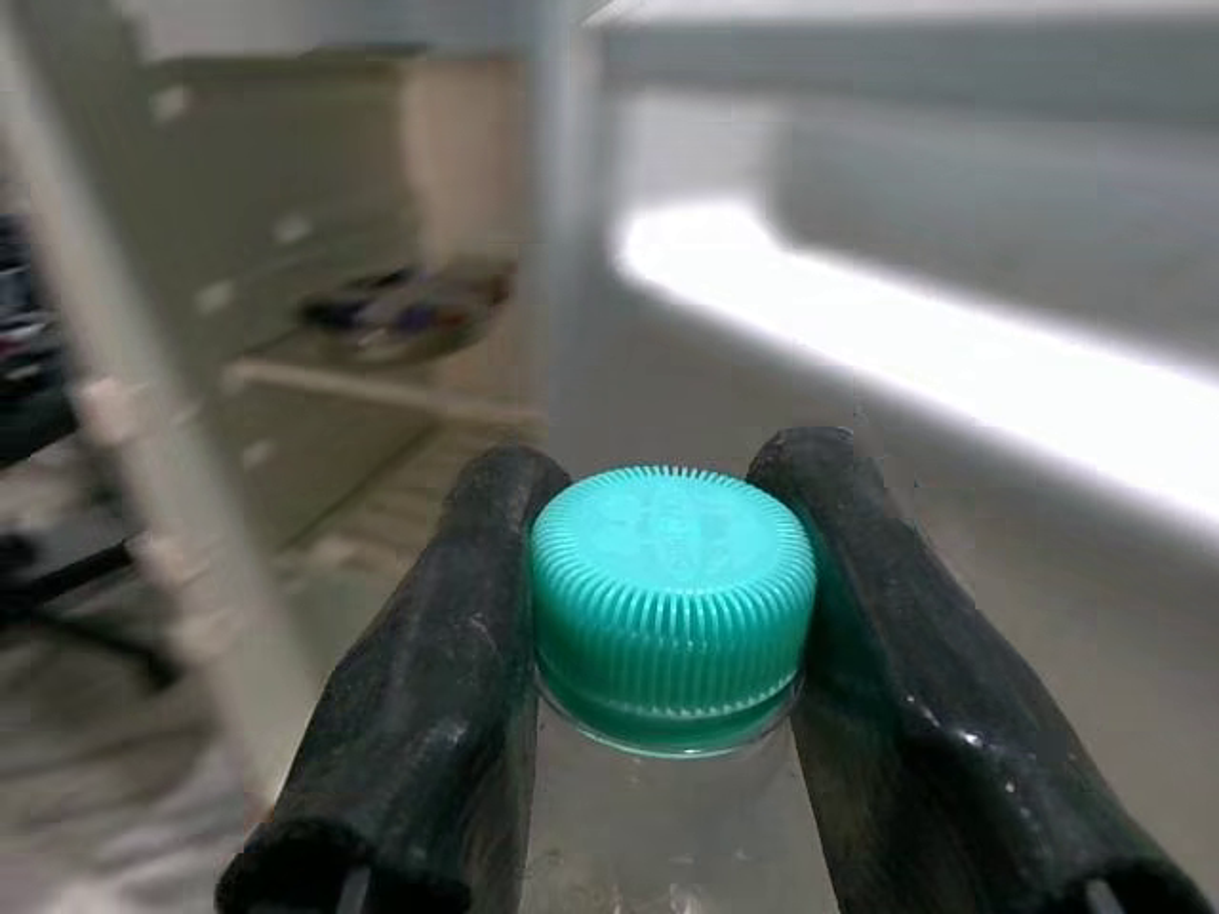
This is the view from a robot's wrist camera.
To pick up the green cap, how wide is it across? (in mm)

I'd estimate 26 millimeters.

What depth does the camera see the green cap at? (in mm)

I'd say 71 millimeters.

